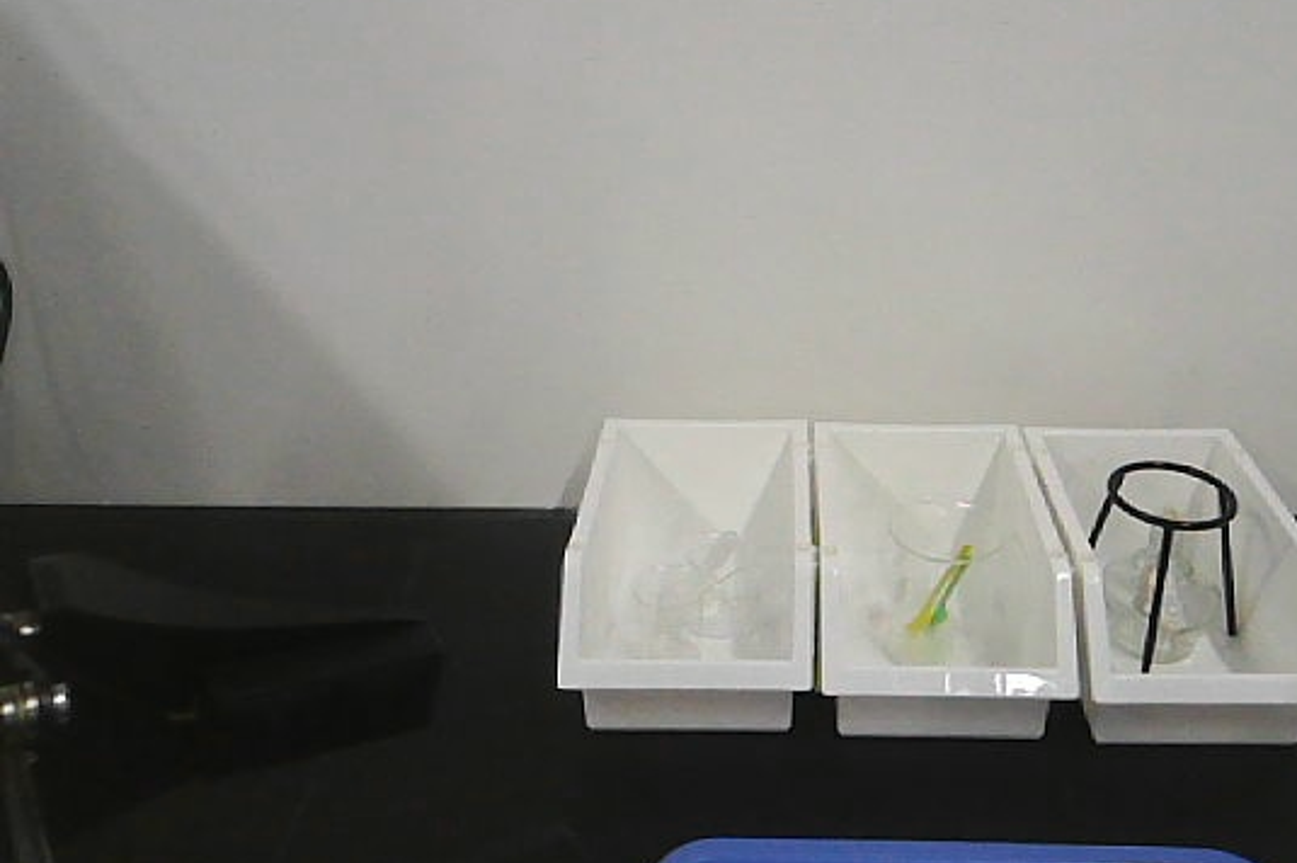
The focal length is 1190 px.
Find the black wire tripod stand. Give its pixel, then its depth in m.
(1111, 500), 0.896 m
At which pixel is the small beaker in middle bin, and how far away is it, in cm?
(924, 536), 90.5 cm
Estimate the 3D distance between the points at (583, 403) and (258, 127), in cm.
31.6
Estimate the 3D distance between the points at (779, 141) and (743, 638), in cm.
36.0
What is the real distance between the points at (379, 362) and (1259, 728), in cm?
69.2
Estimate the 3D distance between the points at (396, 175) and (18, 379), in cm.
36.1
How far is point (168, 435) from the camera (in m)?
0.982
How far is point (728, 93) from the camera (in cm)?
86.1
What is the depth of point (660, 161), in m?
0.879
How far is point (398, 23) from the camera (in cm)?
84.8
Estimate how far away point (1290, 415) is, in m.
0.966
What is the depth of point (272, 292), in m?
0.934
